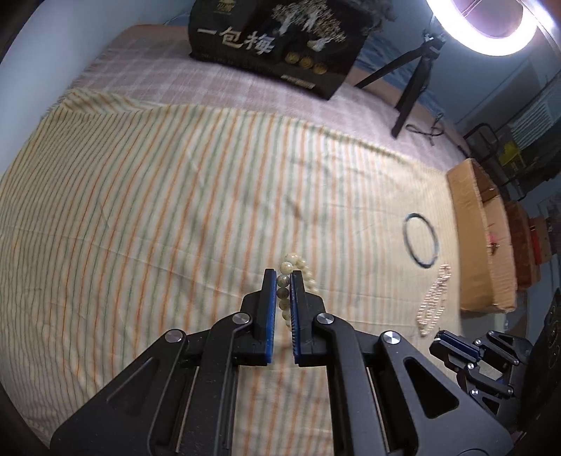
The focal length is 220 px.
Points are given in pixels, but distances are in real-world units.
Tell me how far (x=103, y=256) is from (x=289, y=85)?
11.75 inches

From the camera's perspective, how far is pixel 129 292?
12.2 centimetres

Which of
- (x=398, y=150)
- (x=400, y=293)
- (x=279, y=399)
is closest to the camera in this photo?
(x=279, y=399)

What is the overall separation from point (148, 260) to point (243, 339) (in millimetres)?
107

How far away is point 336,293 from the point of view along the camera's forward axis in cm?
17.2

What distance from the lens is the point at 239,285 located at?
0.151 metres

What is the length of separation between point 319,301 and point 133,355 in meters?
0.139

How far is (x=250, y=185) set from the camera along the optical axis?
0.184 m

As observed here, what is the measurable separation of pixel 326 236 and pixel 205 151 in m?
0.133

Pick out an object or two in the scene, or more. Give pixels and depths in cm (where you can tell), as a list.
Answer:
- cream bead bracelet [284,268]
- striped cloth [140,210]: 14.5 cm
- bangle [421,242]

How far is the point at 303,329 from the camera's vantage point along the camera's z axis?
73mm

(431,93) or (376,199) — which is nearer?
(376,199)

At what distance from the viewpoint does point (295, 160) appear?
0.209 m

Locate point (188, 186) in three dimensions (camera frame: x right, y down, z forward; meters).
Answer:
(-0.076, -0.028, 0.166)

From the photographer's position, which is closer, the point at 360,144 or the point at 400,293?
the point at 400,293

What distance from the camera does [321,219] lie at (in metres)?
0.195

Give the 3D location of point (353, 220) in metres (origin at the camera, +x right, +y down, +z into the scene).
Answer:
(0.072, -0.001, 0.205)

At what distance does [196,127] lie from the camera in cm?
18.6
